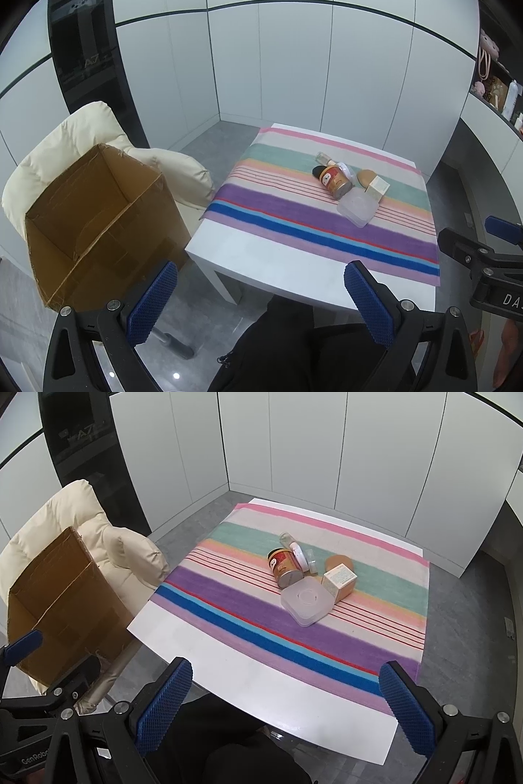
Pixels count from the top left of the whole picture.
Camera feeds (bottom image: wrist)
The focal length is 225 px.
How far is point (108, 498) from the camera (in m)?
0.840
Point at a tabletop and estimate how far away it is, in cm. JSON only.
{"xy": [269, 687], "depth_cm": 33.5}
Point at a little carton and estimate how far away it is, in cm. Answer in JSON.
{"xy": [340, 581], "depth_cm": 39.9}
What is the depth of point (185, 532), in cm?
132.7
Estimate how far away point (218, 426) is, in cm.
119.8
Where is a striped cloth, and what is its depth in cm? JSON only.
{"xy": [247, 603], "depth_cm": 43.3}
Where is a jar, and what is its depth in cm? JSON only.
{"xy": [284, 570], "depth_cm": 41.5}
